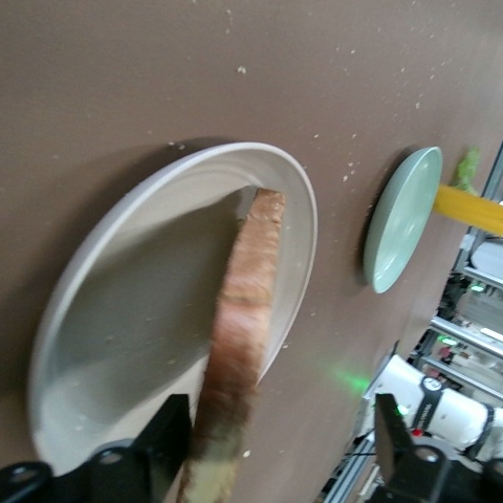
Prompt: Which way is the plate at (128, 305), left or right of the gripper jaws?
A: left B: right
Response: A: left

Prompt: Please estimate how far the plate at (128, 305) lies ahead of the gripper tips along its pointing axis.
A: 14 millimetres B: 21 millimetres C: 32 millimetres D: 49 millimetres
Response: C: 32 millimetres

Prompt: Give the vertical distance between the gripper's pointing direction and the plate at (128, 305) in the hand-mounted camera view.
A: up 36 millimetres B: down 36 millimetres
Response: A: up 36 millimetres

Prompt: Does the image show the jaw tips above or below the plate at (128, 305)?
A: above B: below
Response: B: below

